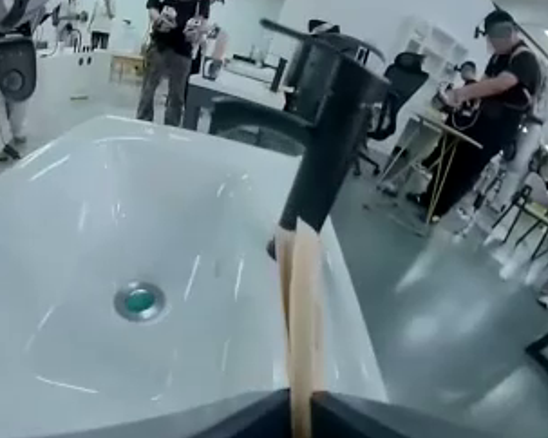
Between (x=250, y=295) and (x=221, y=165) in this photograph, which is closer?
(x=250, y=295)

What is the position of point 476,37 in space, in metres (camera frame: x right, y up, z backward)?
(2.779, 2.719, -2.958)

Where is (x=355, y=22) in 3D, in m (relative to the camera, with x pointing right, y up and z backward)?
(0.908, 2.388, -2.870)

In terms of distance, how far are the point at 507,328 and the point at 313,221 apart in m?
1.559

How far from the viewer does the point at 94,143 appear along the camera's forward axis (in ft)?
1.277

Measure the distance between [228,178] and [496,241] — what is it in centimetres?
276.5

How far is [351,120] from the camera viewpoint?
0.644 feet

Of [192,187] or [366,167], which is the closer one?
[192,187]

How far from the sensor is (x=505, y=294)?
134.7cm

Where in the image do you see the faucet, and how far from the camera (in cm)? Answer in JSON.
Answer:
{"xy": [319, 145], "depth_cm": 21.2}

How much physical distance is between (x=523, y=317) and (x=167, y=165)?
6.372 ft

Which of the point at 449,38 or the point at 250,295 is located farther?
the point at 449,38

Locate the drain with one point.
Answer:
(141, 299)

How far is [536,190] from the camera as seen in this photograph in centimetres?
204.7

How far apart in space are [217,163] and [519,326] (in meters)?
1.745

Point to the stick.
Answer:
(304, 333)

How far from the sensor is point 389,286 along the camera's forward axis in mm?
1136

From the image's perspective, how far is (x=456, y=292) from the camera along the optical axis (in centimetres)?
122.6

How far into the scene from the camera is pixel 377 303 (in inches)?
40.52

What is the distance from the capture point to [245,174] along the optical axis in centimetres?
43.5
